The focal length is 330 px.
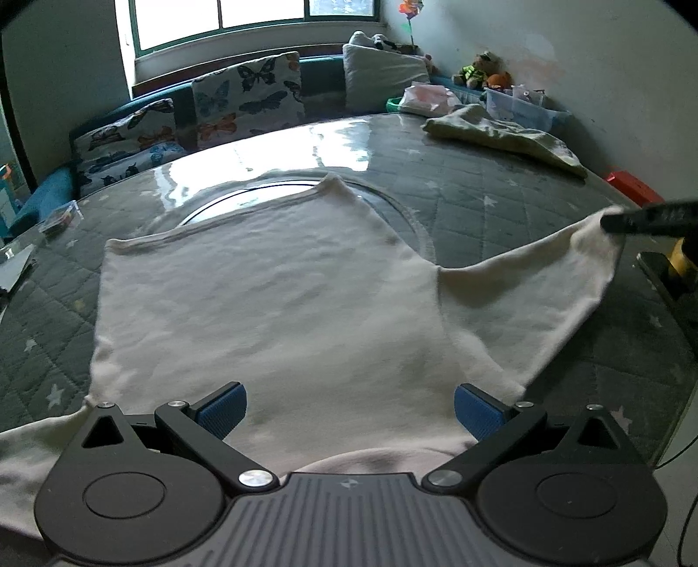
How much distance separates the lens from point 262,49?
181.9 cm

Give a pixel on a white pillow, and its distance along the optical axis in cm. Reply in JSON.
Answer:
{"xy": [384, 73], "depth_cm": 160.2}

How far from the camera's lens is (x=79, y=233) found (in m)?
0.338

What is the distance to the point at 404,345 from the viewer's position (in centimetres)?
20.1

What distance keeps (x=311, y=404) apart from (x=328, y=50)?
8.255 ft

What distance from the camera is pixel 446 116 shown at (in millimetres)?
511

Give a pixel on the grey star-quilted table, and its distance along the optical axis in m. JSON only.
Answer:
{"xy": [501, 196], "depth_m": 0.359}

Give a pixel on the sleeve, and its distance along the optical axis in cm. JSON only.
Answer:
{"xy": [523, 297], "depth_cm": 24.0}

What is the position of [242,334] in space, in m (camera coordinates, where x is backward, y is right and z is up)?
(-0.220, -0.077, -0.019)

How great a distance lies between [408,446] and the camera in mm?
156

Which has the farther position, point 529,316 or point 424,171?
point 424,171

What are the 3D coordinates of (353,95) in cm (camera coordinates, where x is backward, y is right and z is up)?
(-162.7, 0.6, 125.2)

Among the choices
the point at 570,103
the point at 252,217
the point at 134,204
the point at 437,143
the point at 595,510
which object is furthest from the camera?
the point at 570,103

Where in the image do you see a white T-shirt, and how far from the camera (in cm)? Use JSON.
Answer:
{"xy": [279, 297], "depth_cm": 24.5}

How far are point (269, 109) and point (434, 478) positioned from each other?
72.26 inches

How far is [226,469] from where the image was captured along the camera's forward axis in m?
0.063

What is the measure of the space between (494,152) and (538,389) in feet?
1.442

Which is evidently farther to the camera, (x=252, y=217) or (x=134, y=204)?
(x=134, y=204)

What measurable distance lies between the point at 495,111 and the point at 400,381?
175.4 centimetres

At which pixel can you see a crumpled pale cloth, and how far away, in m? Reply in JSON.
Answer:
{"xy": [501, 130], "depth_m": 0.491}

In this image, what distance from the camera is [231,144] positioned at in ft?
1.644

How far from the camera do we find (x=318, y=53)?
5.879ft
